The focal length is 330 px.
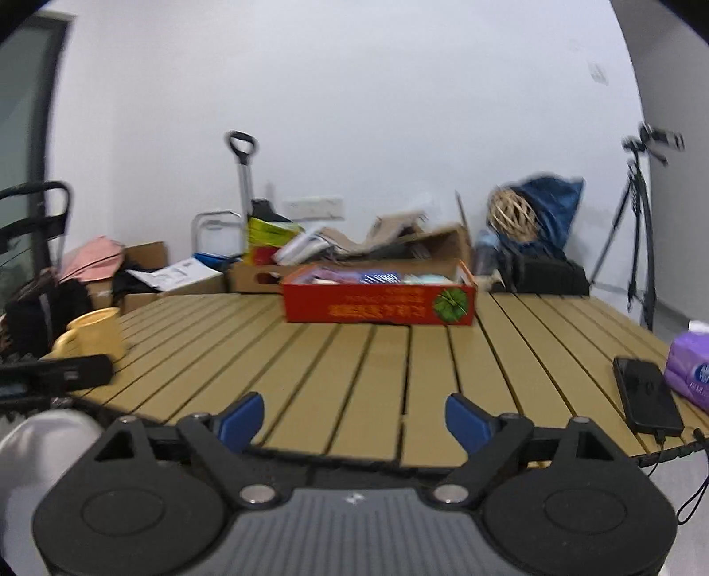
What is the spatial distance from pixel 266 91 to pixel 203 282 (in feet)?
2.978

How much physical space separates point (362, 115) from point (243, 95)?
0.586 metres

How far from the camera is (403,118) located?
44.10 inches

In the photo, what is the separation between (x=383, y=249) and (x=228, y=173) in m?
0.974

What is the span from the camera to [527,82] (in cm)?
94.4

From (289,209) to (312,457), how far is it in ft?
4.128

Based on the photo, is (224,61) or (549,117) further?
(224,61)

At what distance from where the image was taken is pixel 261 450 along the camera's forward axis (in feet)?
0.866

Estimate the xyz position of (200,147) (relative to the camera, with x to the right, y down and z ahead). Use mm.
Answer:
(-750, -839, 1312)

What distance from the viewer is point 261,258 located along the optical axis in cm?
78.6

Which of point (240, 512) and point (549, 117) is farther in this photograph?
point (549, 117)

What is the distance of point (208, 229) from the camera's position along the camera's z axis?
144.4 centimetres

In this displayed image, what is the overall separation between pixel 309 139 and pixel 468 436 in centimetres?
138.9

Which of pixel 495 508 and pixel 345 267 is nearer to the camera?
pixel 495 508

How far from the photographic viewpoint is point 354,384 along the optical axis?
0.376m

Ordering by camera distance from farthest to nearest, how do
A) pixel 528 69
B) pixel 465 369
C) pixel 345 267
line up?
1. pixel 528 69
2. pixel 345 267
3. pixel 465 369

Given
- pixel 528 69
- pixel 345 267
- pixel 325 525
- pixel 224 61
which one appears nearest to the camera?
pixel 325 525

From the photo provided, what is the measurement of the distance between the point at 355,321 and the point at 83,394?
1.471ft

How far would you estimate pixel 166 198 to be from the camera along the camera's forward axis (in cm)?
143.1

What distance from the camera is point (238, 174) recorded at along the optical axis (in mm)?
1329

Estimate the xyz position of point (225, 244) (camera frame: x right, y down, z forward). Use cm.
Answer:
(-61.5, -35.9, 144.4)

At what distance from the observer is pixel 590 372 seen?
1.125 feet

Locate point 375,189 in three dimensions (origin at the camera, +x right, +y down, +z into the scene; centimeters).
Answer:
(7.6, -52.0, 124.2)
